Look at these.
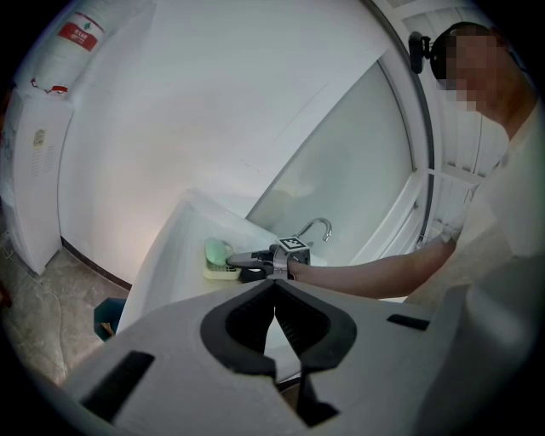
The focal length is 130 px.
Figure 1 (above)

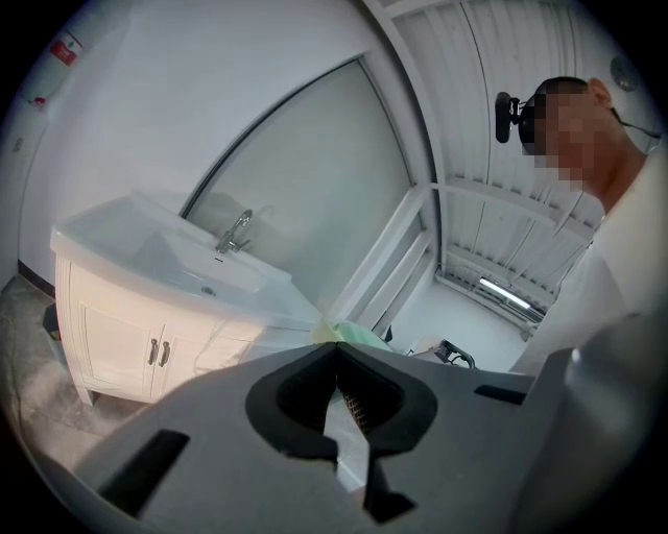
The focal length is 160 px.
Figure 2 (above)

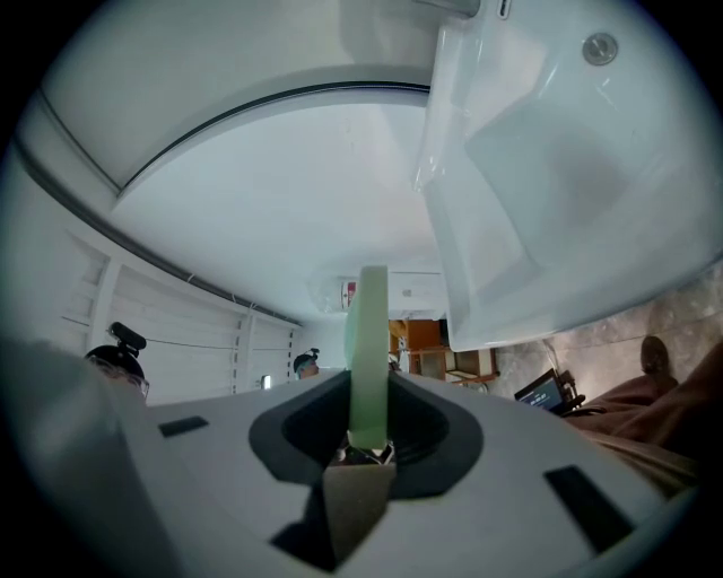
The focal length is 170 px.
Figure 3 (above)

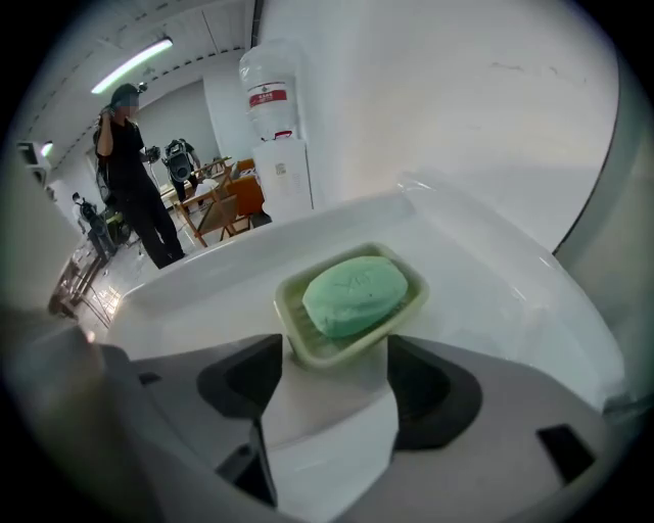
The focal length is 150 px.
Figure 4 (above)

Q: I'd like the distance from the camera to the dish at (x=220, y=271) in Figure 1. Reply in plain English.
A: The camera is 25.8 cm from the dish at (x=220, y=271) in Figure 1.
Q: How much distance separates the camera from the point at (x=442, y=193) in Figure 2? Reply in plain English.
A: About 170.5 cm.
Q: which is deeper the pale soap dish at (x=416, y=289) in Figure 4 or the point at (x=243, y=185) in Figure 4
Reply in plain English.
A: The point at (x=243, y=185) in Figure 4 is further away.
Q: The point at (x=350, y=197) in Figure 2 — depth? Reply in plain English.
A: 128.5 cm.
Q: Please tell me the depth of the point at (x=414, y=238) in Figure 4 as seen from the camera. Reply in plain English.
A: About 19.8 cm.
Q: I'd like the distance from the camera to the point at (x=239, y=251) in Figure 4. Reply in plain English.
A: The point at (x=239, y=251) in Figure 4 sits about 16.4 cm away.
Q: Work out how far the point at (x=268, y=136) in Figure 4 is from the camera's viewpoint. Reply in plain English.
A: Close to 70.2 cm.
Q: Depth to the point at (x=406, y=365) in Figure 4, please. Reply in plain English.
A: Looks like 6.2 cm.
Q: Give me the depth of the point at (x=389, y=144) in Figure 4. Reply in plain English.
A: I'd say 27.1 cm.
